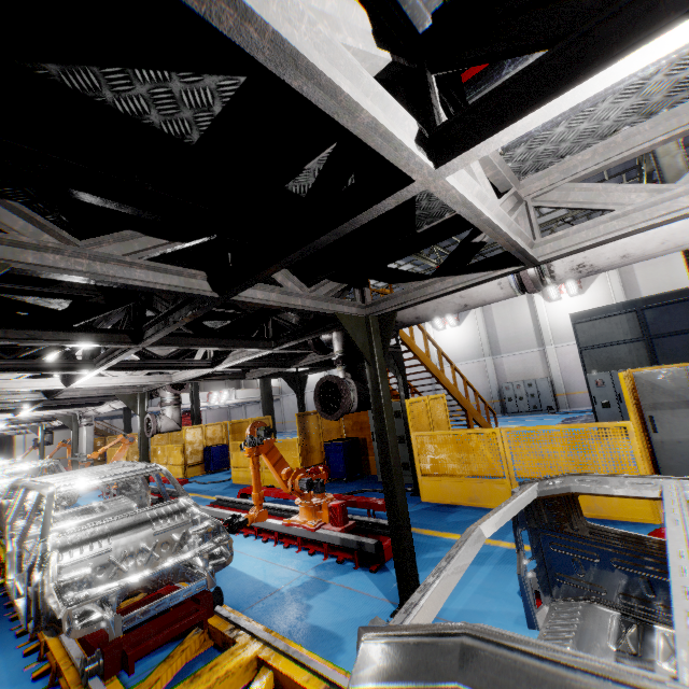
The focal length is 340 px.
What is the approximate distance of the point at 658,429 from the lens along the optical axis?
605cm

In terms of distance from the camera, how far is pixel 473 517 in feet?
20.8

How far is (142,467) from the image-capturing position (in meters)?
5.17

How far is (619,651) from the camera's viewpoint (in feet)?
5.09

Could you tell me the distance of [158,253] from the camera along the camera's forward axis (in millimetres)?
2650

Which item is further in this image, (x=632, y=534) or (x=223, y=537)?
(x=223, y=537)

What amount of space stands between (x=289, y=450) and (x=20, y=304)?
7.77m

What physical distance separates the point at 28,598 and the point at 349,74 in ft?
18.0

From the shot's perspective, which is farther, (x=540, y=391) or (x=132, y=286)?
(x=540, y=391)

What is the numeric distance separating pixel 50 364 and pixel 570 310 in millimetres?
24664

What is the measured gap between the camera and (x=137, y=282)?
2438 millimetres

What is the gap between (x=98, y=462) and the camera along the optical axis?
26109 mm

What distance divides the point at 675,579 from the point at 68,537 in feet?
17.2

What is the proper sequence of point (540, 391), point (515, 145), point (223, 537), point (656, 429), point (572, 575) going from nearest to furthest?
point (572, 575)
point (515, 145)
point (223, 537)
point (656, 429)
point (540, 391)

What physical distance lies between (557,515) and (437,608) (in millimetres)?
1354

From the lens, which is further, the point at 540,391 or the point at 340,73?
the point at 540,391

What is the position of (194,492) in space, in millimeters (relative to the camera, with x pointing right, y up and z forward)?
(-5258, -5183, 12062)

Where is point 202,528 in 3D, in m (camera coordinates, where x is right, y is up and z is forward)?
(-1.79, -2.32, 4.36)

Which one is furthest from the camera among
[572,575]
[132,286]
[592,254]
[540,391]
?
[540,391]

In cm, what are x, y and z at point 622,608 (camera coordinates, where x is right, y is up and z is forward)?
(145, -138, 179)

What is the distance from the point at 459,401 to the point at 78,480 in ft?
32.0

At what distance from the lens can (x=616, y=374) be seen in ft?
38.5

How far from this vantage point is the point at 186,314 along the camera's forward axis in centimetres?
331
